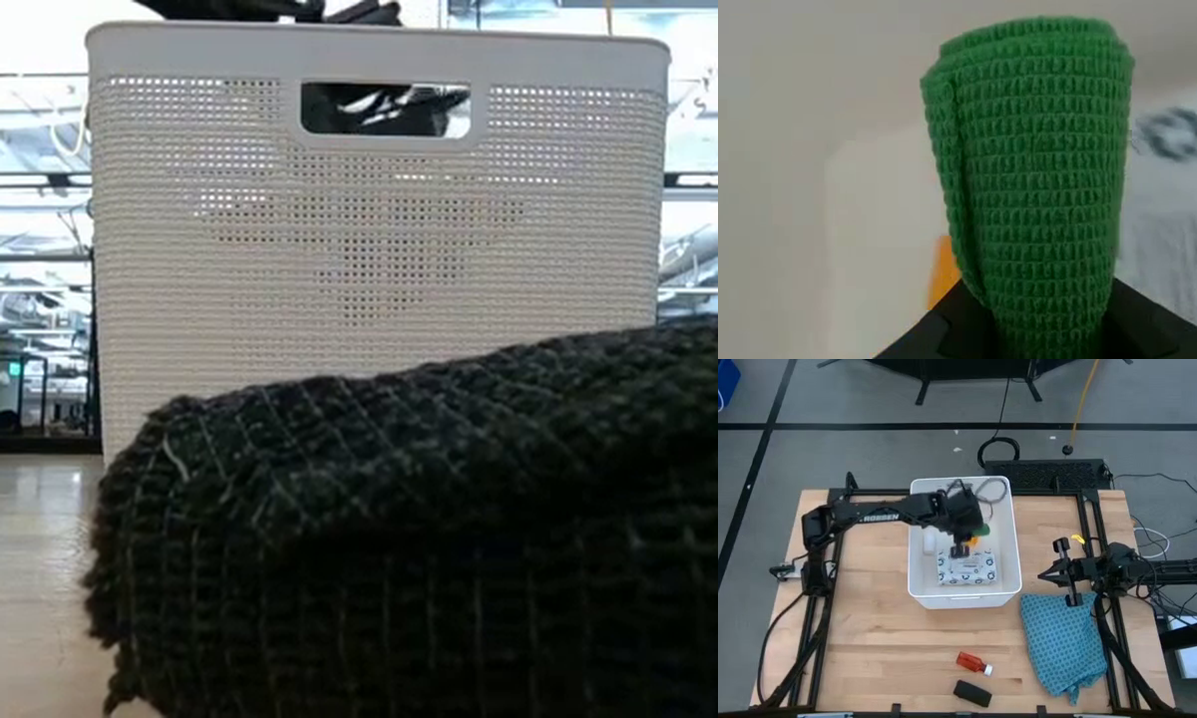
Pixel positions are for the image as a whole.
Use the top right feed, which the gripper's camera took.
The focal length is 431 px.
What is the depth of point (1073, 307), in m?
0.07
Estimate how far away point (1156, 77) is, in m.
0.22
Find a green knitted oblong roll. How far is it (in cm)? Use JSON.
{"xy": [1031, 176], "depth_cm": 7.1}
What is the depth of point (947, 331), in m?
0.07
